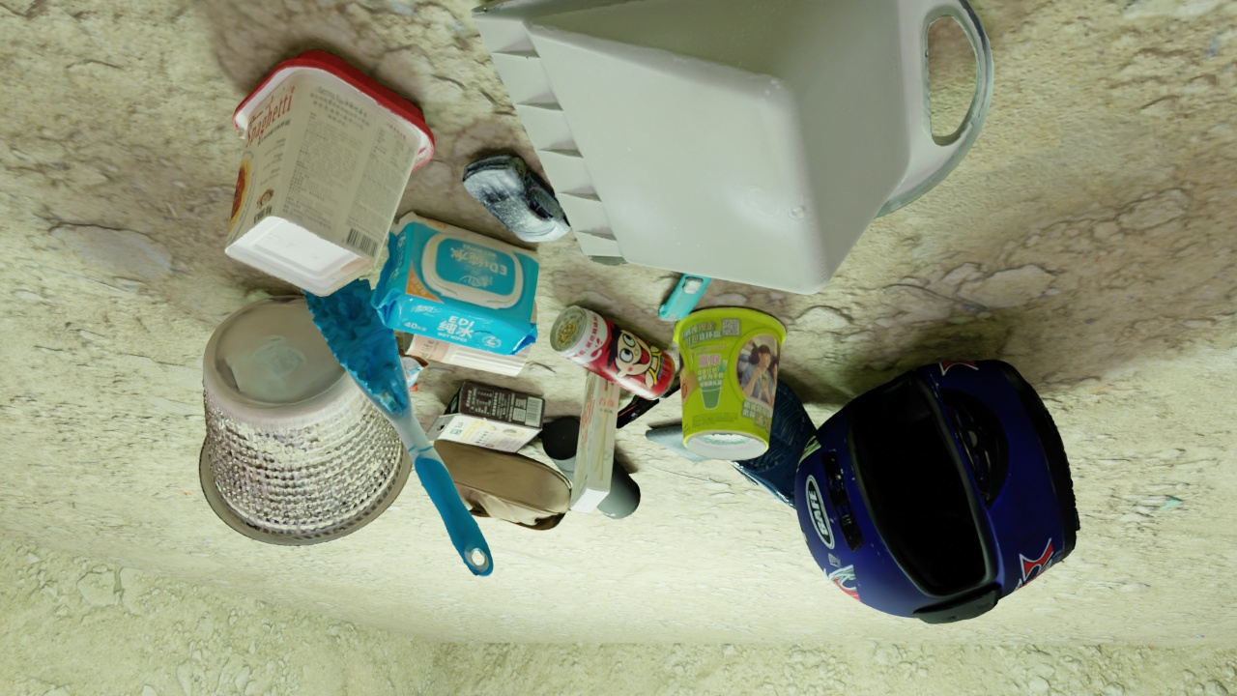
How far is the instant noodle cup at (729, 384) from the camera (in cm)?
85.6
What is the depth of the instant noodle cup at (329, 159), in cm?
60.1
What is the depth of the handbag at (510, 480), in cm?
121.4
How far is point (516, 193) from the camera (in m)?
0.672
